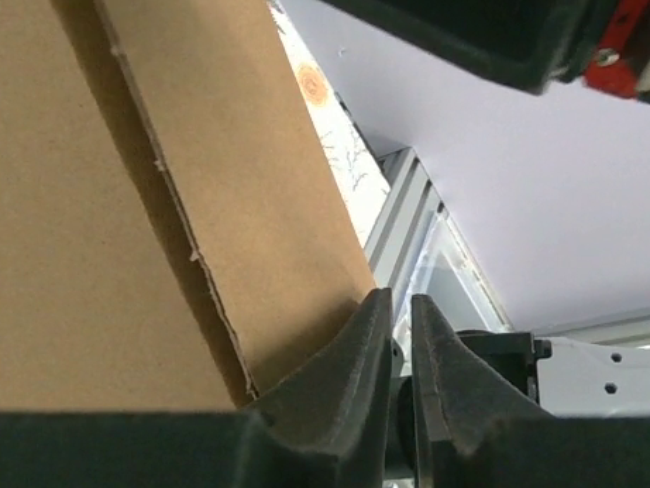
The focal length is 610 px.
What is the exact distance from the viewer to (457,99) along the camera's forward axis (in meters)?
0.577

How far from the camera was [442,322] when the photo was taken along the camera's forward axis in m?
0.121

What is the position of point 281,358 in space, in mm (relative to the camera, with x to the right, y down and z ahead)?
(-8, 23, 126)

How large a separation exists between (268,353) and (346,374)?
1.25 inches

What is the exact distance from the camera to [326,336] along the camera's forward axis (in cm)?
14.2

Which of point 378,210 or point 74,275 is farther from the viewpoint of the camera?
point 378,210

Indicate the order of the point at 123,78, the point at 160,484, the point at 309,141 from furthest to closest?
1. the point at 309,141
2. the point at 123,78
3. the point at 160,484

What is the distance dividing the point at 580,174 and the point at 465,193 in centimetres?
12.2

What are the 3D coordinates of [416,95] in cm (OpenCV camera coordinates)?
(9.1, -14.6, 58.6)

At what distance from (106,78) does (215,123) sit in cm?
2.3

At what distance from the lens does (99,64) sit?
11.2cm

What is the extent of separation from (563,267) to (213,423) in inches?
27.22

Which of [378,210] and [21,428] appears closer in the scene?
[21,428]

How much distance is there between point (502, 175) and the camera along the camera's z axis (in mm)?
617

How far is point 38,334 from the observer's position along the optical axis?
0.141 meters

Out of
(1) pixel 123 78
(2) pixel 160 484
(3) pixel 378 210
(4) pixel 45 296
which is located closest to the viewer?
(2) pixel 160 484

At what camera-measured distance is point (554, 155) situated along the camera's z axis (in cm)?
58.6

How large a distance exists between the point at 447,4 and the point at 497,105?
52.5cm

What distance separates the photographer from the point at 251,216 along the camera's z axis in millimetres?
131

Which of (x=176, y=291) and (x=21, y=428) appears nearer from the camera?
(x=21, y=428)

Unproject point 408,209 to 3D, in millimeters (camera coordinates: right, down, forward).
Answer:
(82, -34, 588)

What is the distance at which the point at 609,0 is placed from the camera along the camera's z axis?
0.218ft

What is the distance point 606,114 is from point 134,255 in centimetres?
53.6
